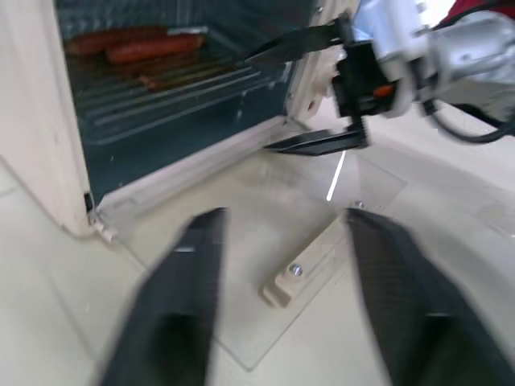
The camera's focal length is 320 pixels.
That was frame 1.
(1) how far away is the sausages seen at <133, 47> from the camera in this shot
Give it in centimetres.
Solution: 32.1 cm
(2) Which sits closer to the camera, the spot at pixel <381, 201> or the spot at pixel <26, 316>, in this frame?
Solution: the spot at pixel <26, 316>
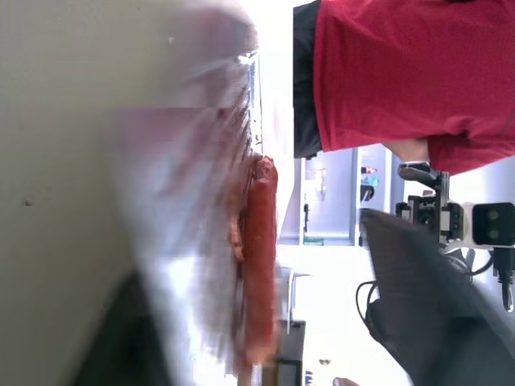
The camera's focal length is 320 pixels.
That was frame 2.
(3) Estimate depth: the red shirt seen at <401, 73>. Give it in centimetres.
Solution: 72.0 cm
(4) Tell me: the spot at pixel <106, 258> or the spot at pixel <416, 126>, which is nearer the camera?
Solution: the spot at pixel <106, 258>
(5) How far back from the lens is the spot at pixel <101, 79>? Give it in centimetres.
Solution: 7.2 cm
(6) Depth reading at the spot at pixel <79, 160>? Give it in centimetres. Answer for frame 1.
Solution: 19.1 cm
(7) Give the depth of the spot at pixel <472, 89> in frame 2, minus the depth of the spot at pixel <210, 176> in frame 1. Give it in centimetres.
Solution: 39.4 cm
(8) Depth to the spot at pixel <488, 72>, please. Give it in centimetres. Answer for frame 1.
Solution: 23.5 cm
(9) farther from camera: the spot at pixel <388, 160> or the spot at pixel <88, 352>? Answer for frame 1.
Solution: the spot at pixel <388, 160>
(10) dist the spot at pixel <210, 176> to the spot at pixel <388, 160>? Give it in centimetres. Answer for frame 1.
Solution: 23.8 cm
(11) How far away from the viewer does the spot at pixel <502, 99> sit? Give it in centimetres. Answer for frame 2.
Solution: 70.3 cm
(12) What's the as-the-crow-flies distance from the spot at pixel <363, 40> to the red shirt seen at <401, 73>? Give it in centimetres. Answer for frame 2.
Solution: 11.8 cm
